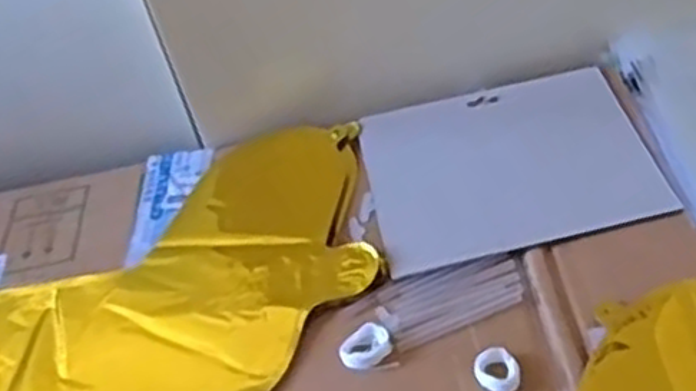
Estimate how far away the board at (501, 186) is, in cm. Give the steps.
Endpoints: (372, 204), (644, 141)
Real span ≈ 19.8 cm
Span in the image = √((644 - 372)² + (204 - 141)²) = 279 px
Focal length ≈ 920 px
Distance from the camera = focal length · real span / span in the image = 920 · 19.8 / 279 = 65.3 cm
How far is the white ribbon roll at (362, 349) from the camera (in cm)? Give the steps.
Endpoints: (345, 367), (387, 329)
Real span ≈ 3.3 cm
Span in the image = √((387 - 345)² + (367 - 329)²) = 57 px
Distance from the camera = focal length · real span / span in the image = 920 · 3.3 / 57 = 53.3 cm
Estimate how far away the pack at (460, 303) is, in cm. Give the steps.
Endpoints: (378, 319), (522, 266)
Real span ≈ 9.5 cm
Span in the image = √((522 - 378)² + (319 - 266)²) = 153 px
Distance from the camera = focal length · real span / span in the image = 920 · 9.5 / 153 = 57.1 cm
